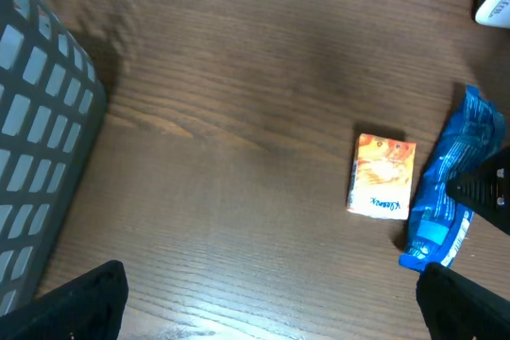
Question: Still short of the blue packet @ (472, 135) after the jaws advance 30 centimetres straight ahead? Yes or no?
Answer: no

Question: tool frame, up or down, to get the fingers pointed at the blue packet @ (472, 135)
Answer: down

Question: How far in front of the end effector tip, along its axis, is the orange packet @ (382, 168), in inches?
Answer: approximately 7.4 inches

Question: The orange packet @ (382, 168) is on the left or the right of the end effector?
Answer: right

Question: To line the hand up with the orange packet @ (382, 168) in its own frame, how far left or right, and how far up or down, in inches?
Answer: 4.1 inches to the right, then 2.0 inches down

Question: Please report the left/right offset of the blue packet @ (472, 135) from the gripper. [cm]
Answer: 19.5 centimetres to the right

